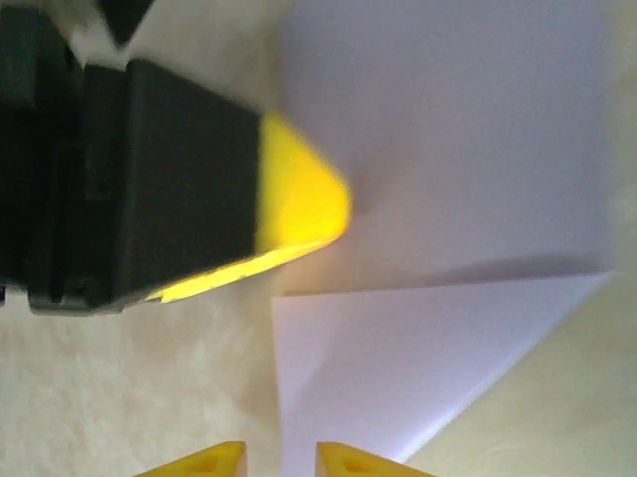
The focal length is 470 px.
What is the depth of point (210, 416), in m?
0.202
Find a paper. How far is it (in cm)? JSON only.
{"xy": [457, 111], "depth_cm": 13.0}
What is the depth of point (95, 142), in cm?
10.8
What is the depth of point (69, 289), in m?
0.110
